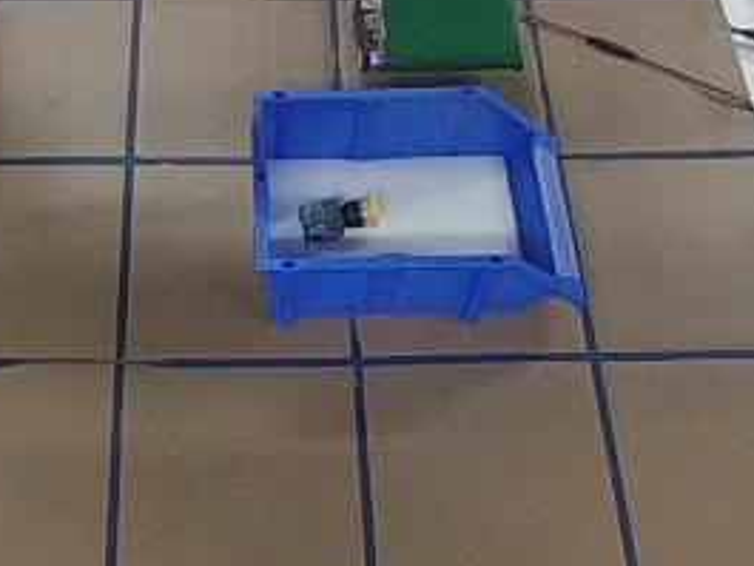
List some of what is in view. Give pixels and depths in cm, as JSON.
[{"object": "yellow mushroom push button", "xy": [322, 220], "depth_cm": 107.9}, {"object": "red black wire pair", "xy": [604, 46], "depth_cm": 125.1}]
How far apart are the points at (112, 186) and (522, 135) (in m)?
0.446
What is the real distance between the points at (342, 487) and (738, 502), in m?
0.369
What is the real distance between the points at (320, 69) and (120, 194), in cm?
28.4
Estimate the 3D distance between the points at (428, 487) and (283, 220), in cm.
30.6
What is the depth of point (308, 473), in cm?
100.4
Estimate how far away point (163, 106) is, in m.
1.218
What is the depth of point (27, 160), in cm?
118.2
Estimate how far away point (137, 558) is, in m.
0.967
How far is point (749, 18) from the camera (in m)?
1.367
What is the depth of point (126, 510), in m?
0.987
